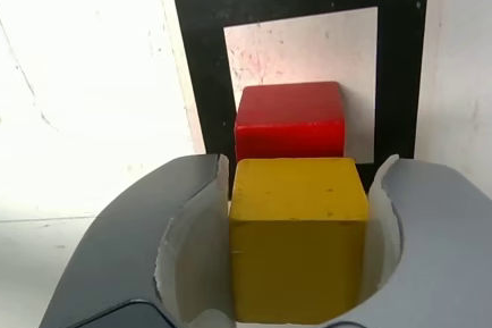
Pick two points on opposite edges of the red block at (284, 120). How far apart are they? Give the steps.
Physical size ≈ 4.0 cm
Edge pixels: (235, 122), (345, 119)
Size in the image = √((345 − 235)² + (122 − 119)²) = 110 px
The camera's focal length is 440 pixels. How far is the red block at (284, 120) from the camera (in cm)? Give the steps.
Depth = focal length × physical size / size in the image = 440 × 4.0 / 110 = 16.0 cm
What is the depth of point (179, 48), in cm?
19.0
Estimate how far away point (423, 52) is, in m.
0.179
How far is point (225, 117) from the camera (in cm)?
20.6
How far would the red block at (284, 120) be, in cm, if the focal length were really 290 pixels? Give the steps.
Depth = focal length × physical size / size in the image = 290 × 4.0 / 110 = 10.5 cm
